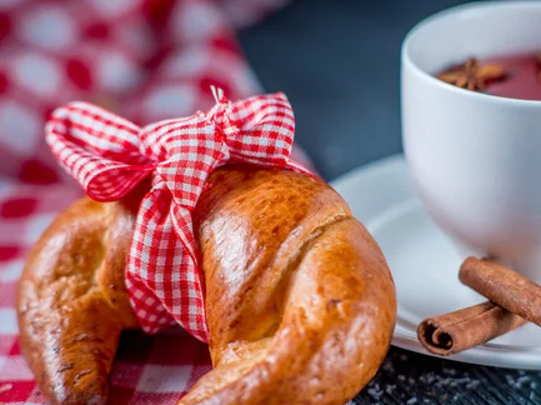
### Estimate how far the glazed pretzel-shaped bun at column 254, row 311 lies from the red and white checkered ribbon at column 170, row 189 in the physical scene.
around 4.8 centimeters

